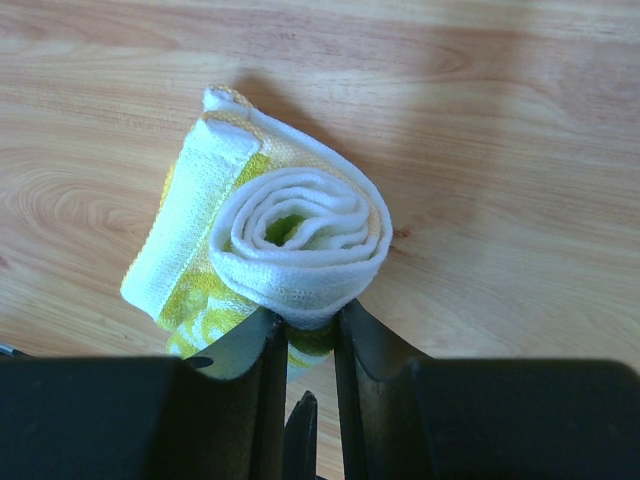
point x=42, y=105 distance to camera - 165 millimeters.
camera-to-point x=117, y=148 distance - 163 millimeters.
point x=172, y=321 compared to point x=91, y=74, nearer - Point x=91, y=74.
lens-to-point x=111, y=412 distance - 32 millimeters.
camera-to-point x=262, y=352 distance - 81 millimeters.
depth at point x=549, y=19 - 91 millimeters.
